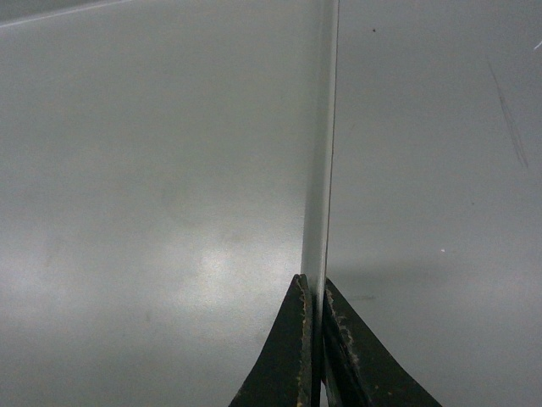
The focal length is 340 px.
Prompt: Looking at this photo, what's the depth of pixel x=312, y=23? [millimeters]
Response: about 150 mm

Prompt: Of the two, pixel x=333, y=338 and pixel x=111, y=320, which one is farther back?
Response: pixel x=111, y=320

Prompt: how far is it pixel x=7, y=58 to pixel x=333, y=338
[millimeters]
Response: about 240 mm

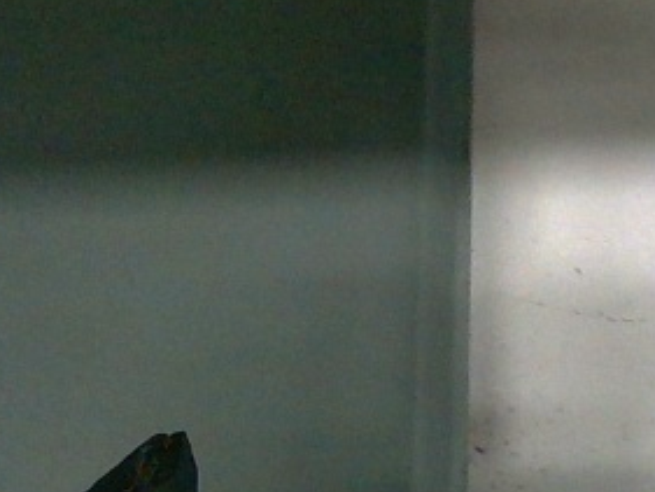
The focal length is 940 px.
Prompt: Looking at this photo, what's the depth of pixel x=581, y=467? [millimeters]
Response: about 144 mm

Prompt: Of the two, pixel x=511, y=479 and pixel x=159, y=264, which one is farther back?
Response: pixel x=159, y=264

Prompt: how far is it pixel x=511, y=479 to pixel x=490, y=8
[millimeters]
Response: about 84 mm

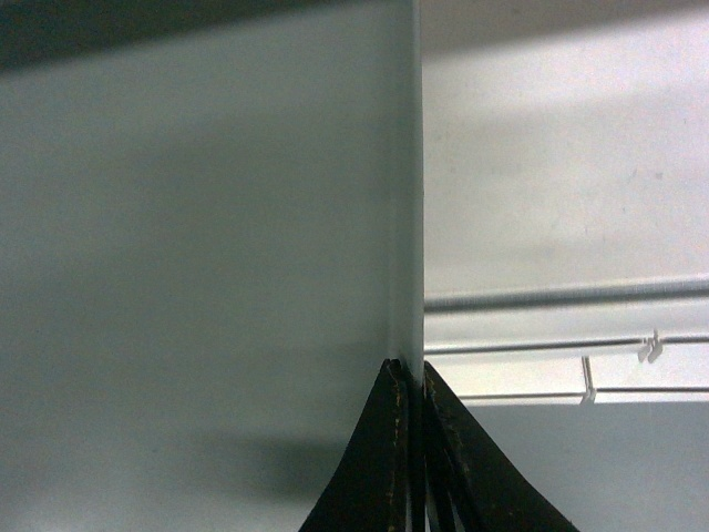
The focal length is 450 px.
Prompt: Looking at this photo, what's the depth of pixel x=21, y=512? [millimeters]
Response: about 119 mm

Prompt: Of the two, pixel x=492, y=243 and pixel x=132, y=197, which one is farther back?
Response: pixel x=492, y=243

Prompt: how far is it pixel x=287, y=47 to pixel x=581, y=234
[millimeters]
Response: about 152 mm

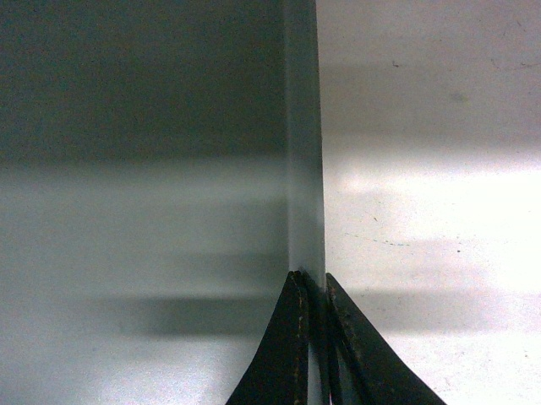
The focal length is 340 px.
Prompt: Looking at this photo, what's the depth of pixel x=194, y=299? [millimeters]
Response: about 105 mm

Prompt: how far is it pixel x=58, y=291 to pixel x=98, y=191
[millimeters]
Response: about 33 mm

